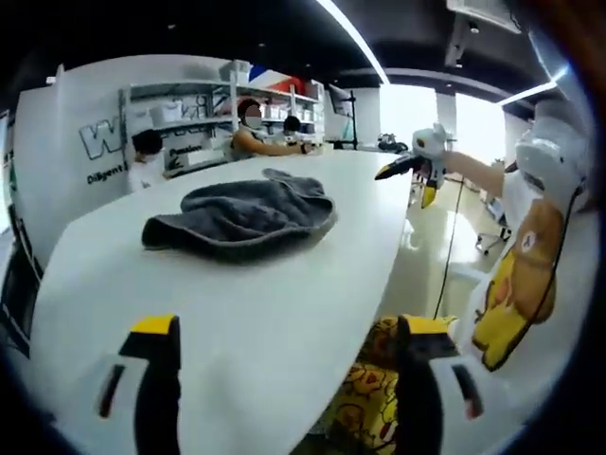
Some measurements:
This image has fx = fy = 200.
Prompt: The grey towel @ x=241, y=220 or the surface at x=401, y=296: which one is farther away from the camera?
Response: the surface at x=401, y=296

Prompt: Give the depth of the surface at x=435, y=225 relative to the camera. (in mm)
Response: 2217 mm

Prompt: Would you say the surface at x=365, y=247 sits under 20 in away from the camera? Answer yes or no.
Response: yes

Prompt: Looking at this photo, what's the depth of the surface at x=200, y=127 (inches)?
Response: 115.0 in

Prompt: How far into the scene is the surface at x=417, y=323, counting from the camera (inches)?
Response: 3.4 in

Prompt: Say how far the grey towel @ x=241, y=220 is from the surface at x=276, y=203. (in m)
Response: 0.105 m

